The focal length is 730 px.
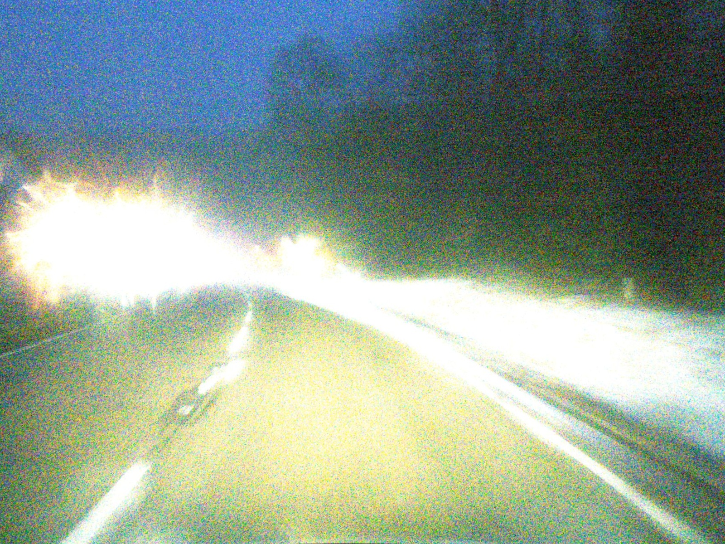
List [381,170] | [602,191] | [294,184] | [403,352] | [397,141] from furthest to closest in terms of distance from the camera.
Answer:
[294,184] > [397,141] > [381,170] > [602,191] > [403,352]

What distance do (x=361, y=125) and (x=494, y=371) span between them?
130 feet

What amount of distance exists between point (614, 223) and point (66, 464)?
14.6 m

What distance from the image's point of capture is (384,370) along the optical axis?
11.1 meters

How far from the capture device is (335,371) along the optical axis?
10.8 metres

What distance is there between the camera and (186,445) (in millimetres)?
6289

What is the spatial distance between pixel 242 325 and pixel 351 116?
34733mm

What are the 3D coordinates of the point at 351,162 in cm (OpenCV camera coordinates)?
(-76, -710, 4961)

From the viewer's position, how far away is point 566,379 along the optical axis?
36.0ft

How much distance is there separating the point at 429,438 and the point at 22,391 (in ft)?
16.4

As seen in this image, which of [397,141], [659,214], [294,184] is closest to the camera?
[659,214]

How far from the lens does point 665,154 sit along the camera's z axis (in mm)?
15842

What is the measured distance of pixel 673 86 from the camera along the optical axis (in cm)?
1640

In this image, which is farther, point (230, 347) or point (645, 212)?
point (645, 212)

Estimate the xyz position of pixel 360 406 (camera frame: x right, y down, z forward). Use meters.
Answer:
(-0.02, 1.43, 8.16)

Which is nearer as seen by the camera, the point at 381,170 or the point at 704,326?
the point at 704,326

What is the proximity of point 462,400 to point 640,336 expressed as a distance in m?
4.37

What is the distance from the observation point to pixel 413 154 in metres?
46.1

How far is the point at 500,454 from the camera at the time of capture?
6.31 metres

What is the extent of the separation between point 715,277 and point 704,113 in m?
4.66

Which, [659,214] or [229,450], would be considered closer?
[229,450]

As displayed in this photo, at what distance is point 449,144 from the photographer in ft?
99.6

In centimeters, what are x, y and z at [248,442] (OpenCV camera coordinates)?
(-101, 145, 650)
